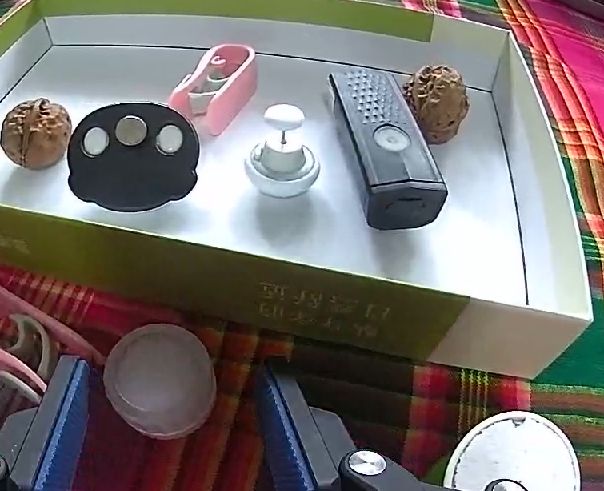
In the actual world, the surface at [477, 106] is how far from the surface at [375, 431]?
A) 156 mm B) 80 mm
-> A) 156 mm
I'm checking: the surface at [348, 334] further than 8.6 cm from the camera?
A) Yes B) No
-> A) Yes
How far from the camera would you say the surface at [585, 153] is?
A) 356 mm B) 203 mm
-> B) 203 mm
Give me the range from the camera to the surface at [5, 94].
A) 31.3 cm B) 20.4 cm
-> B) 20.4 cm
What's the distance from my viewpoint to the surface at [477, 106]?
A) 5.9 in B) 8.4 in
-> B) 8.4 in
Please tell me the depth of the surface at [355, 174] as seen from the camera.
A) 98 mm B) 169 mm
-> B) 169 mm
